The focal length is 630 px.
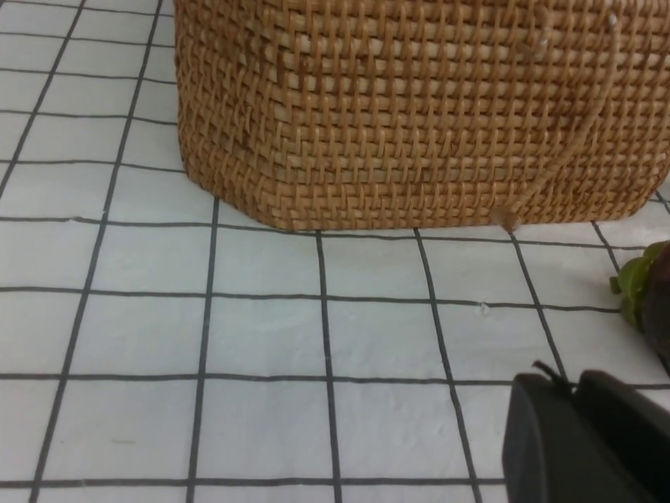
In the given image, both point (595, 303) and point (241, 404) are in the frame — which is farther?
point (595, 303)

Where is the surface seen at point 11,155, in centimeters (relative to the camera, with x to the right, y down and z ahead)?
(-15.2, -4.5, 29.4)

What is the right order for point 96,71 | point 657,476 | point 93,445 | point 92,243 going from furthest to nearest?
point 96,71, point 92,243, point 93,445, point 657,476

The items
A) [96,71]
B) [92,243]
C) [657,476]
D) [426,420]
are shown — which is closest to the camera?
[657,476]

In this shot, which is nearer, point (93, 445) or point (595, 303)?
point (93, 445)

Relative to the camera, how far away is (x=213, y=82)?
253 mm

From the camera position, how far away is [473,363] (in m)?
0.25

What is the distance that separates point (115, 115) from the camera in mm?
327

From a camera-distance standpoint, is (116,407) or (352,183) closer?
(116,407)

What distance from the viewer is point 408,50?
23.2 centimetres

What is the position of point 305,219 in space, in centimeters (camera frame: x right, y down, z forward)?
(-1.3, -1.4, 28.2)

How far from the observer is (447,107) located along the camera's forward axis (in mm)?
252

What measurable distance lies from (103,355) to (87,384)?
0.01m

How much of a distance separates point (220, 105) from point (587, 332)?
0.18 metres

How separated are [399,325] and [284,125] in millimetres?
93

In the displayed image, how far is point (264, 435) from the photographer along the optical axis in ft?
0.70

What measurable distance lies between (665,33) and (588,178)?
0.230 ft

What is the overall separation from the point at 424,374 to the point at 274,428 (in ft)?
0.20

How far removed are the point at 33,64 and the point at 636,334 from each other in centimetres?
33.6

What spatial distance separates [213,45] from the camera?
244 mm

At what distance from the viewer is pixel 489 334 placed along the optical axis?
0.26m

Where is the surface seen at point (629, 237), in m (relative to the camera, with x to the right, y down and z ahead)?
(0.146, -0.007, 0.319)

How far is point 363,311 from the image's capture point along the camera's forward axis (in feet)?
0.85
